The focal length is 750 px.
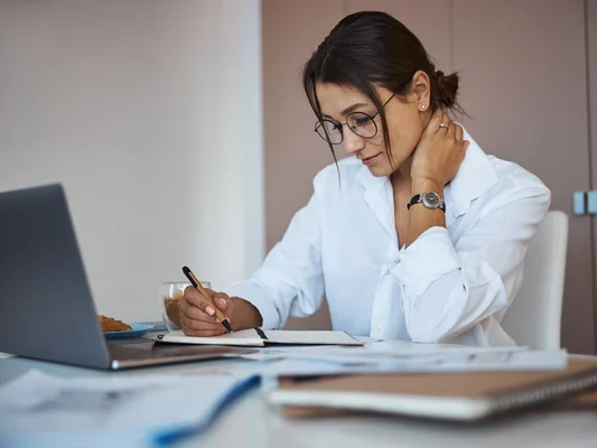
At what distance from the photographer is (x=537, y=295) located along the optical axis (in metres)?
1.61

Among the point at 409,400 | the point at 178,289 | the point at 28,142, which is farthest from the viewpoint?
the point at 28,142

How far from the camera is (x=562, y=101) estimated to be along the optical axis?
293cm

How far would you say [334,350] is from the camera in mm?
1036

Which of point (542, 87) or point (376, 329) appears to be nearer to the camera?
point (376, 329)

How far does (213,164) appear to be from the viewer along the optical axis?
3.93 meters

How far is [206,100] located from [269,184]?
2.24 feet

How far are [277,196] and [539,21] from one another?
4.55 feet

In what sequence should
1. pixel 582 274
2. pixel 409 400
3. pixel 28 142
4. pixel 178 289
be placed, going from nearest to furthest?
pixel 409 400
pixel 178 289
pixel 582 274
pixel 28 142

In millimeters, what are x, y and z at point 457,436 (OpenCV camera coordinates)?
(117, 156, 547)

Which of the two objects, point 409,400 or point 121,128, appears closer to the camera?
point 409,400

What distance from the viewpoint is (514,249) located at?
58.3 inches

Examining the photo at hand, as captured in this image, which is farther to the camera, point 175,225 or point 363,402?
point 175,225

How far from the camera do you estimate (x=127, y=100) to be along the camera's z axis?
12.4 ft

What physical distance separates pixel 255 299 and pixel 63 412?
3.72ft

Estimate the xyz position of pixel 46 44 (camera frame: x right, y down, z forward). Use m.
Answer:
(-1.20, -0.86, 3.59)

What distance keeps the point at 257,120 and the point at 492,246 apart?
2.32 meters

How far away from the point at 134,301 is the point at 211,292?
8.02ft

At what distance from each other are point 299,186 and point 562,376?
293 cm

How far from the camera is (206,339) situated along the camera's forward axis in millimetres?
1211

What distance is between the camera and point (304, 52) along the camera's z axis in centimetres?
354

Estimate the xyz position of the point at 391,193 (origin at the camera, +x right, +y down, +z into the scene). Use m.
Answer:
(0.23, -0.08, 1.87)

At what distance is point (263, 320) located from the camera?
1.75 meters
